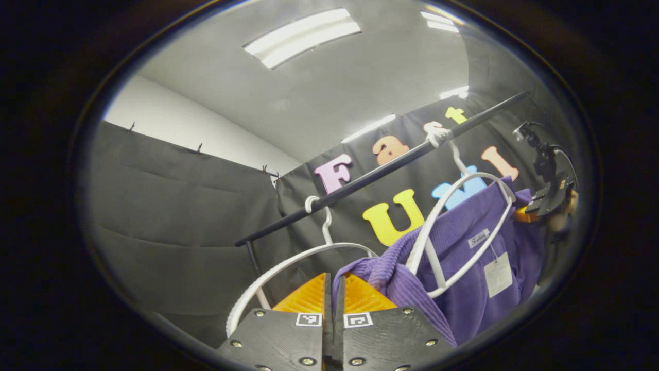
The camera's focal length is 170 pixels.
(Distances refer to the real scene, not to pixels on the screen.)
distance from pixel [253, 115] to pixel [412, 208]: 205 cm.
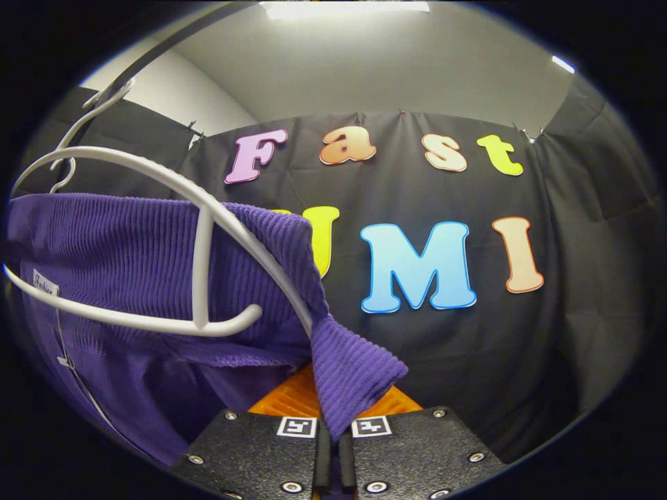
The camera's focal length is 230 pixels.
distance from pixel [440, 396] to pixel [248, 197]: 103 cm.
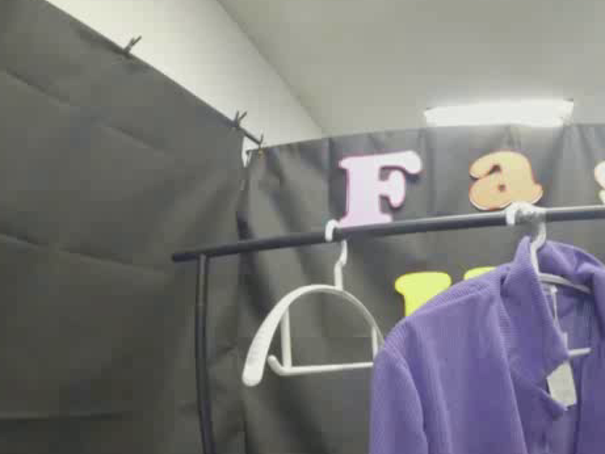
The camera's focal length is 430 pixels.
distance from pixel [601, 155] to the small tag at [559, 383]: 113 cm.
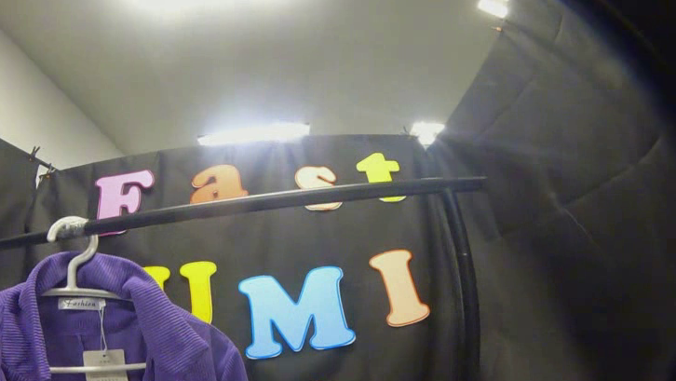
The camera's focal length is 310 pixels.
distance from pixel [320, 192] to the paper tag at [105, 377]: 31 cm.
